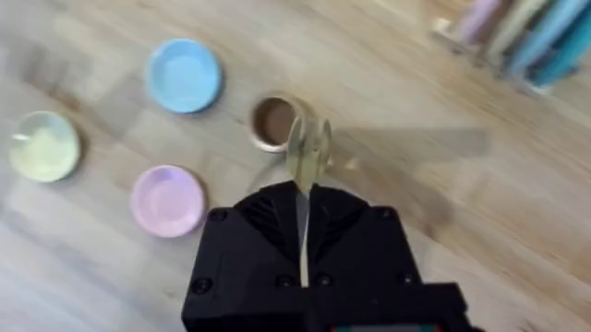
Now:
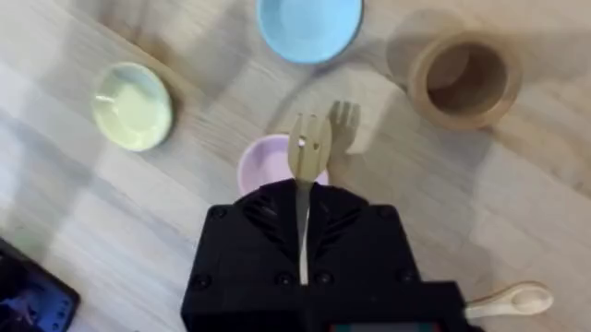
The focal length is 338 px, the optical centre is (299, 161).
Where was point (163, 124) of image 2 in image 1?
[72, 159]
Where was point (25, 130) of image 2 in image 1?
out of view
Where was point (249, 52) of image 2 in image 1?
[143, 104]
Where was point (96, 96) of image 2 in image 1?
[14, 136]
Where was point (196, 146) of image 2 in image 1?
[98, 177]
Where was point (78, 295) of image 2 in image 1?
out of view
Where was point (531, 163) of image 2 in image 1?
[341, 180]
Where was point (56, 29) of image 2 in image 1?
out of view
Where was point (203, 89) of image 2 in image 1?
[107, 132]
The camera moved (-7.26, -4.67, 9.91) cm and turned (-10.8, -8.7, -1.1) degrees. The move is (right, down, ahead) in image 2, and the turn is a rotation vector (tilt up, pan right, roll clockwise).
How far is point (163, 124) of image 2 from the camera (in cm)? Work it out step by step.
Same point in image 1: (72, 159)
Lens distortion: small
With the camera's turn undone = (72, 159) rotated by (10.8, 8.7, 1.1) degrees = (137, 94)
Shift in y = 94 − 124 = -30 px
Pixels from centre = 94 − 161 = -67 px
Depth = (focal length × move down − pixels from centre × move ahead) / shift = (338 × (-4.67) − (-67) × 9.91) / (-30) = (-1578.46 − (-663.97)) / (-30) = -914.49 / (-30) = 30.5 cm
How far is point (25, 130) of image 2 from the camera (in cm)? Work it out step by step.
Same point in image 1: out of view, so can't triangulate
Depth by eye ≈ 35.1 cm
